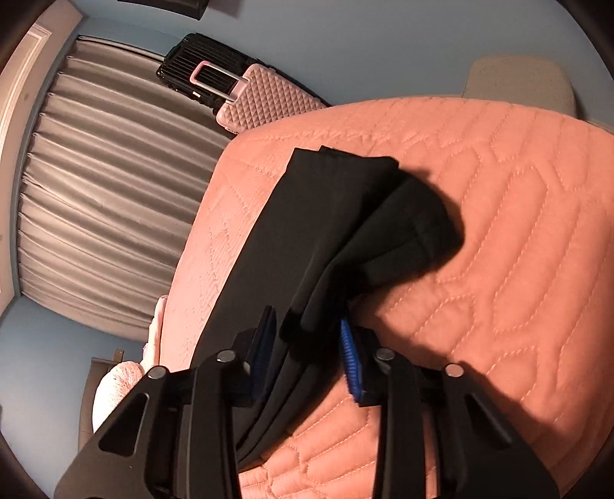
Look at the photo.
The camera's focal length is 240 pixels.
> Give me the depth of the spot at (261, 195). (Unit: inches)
About 12.5in.
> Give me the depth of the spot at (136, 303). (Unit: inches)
About 62.6in.
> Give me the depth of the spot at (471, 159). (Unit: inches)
About 3.5in.
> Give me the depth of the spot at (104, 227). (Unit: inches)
About 48.9in.
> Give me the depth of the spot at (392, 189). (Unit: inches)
About 4.4in.
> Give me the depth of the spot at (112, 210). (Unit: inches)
About 47.5in.
